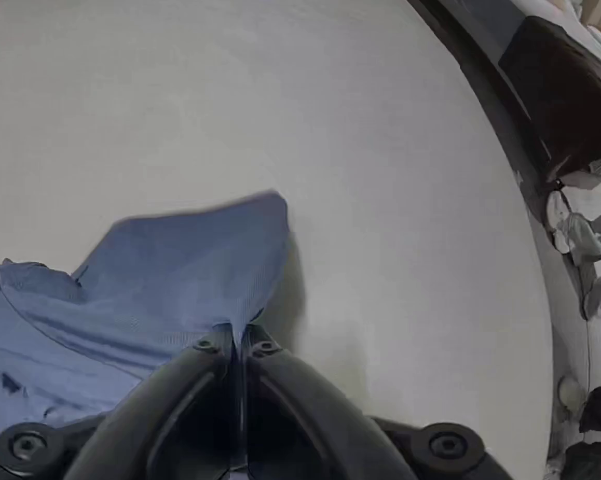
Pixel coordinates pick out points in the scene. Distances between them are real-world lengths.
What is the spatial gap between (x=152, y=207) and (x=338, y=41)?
36.7 centimetres

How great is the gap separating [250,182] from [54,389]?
0.823 feet

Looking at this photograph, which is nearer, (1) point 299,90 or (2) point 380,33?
(1) point 299,90

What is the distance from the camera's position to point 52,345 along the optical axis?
0.163 meters

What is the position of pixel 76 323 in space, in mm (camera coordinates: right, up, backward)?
(-159, -68, -168)

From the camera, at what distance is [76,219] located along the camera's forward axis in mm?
228

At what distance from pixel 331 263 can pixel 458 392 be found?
0.567 ft

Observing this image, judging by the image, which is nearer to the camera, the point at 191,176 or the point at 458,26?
the point at 191,176

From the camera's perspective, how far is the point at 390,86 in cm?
35.5

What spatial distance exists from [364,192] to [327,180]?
0.039 metres

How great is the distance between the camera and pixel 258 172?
27.6 cm

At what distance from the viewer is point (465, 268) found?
0.894ft

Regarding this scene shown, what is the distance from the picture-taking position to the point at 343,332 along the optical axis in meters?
0.235

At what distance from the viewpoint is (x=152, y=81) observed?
0.306 metres

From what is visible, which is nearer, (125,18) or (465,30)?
(125,18)

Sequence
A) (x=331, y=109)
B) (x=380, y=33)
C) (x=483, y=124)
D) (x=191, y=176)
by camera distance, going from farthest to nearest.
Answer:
(x=380, y=33) → (x=483, y=124) → (x=331, y=109) → (x=191, y=176)

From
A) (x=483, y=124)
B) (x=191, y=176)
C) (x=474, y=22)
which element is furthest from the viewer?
(x=474, y=22)

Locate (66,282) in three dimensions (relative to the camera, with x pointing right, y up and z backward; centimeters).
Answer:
(-18.5, -4.1, -18.5)

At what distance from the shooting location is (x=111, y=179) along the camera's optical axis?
24.9cm

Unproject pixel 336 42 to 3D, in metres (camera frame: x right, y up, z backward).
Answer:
(0.067, 0.297, -0.382)

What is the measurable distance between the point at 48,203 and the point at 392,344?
35.9 cm

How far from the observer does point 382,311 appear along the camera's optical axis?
0.807 feet

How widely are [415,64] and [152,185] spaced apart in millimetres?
420
